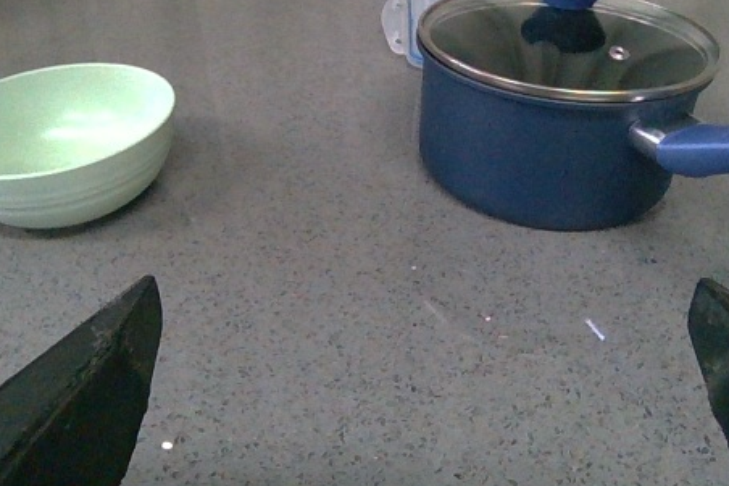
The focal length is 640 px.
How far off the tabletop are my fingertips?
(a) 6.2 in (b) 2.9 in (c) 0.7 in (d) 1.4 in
(a) 6.2 in
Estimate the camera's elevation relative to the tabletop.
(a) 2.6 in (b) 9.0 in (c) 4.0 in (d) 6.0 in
(b) 9.0 in
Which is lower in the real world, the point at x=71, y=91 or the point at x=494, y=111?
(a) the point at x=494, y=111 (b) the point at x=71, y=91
(b) the point at x=71, y=91
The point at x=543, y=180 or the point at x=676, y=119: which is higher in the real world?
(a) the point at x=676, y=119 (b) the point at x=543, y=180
(a) the point at x=676, y=119
